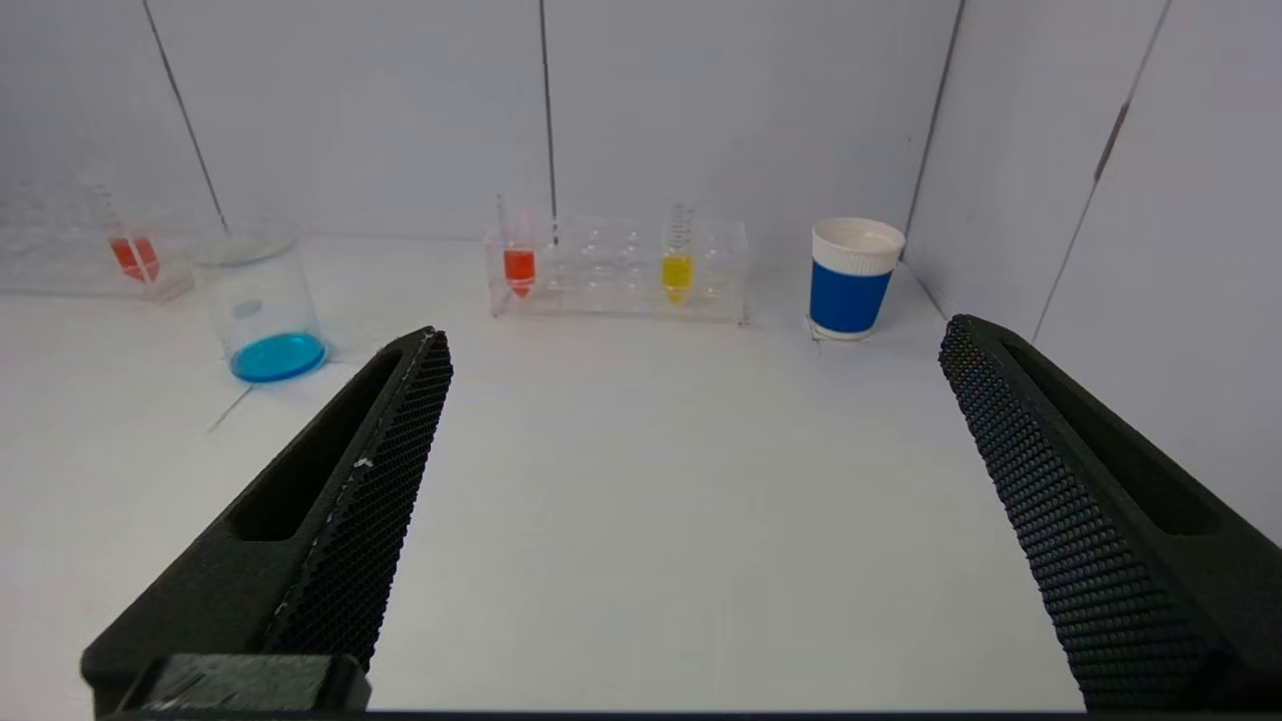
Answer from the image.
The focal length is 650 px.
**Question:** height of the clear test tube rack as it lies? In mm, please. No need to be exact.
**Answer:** 74

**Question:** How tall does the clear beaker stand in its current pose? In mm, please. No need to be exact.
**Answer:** 103

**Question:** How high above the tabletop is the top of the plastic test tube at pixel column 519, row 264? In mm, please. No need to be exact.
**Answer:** 59

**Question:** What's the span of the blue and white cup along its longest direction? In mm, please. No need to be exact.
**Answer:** 108

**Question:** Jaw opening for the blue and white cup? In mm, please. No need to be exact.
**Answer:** 63

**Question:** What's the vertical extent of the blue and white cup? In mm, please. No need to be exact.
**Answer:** 89

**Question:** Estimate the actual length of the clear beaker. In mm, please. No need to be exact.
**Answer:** 133

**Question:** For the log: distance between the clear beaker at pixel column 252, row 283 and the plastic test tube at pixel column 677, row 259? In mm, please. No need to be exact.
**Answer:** 335

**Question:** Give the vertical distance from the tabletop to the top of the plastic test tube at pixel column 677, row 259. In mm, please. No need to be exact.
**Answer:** 101

